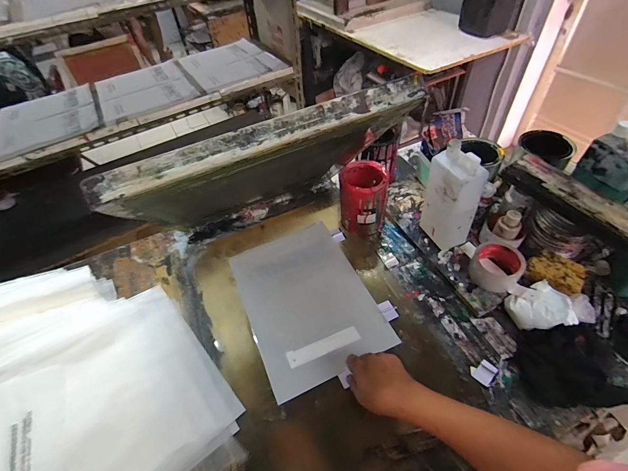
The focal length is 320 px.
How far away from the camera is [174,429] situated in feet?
1.770

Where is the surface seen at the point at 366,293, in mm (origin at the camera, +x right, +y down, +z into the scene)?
(110, 122, 678)

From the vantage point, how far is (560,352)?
0.553 meters

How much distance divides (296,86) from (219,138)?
47.92 inches

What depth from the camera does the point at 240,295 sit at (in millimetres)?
701

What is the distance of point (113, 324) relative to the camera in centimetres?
66.3

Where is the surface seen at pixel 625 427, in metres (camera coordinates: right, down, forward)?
(0.585, 0.360, 0.604)

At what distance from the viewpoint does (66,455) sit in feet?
1.678

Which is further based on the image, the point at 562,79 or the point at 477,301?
the point at 562,79

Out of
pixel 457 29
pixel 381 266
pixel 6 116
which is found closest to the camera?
pixel 381 266

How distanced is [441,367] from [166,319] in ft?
1.812

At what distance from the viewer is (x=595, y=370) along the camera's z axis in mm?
535

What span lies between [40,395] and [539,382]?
0.858 meters

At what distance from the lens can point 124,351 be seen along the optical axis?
0.625 meters

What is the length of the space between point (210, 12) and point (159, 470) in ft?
8.740

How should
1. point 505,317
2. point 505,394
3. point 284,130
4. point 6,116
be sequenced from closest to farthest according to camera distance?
1. point 284,130
2. point 505,394
3. point 505,317
4. point 6,116

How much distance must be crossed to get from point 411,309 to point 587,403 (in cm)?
29.9

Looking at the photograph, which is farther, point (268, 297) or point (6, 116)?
point (6, 116)

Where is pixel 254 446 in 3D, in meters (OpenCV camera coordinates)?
(-0.096, 0.338, 0.516)

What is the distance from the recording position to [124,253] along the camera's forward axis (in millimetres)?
821

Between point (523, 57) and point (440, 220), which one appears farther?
point (523, 57)

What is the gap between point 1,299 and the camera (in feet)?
2.131

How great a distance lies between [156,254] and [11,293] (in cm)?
27.9
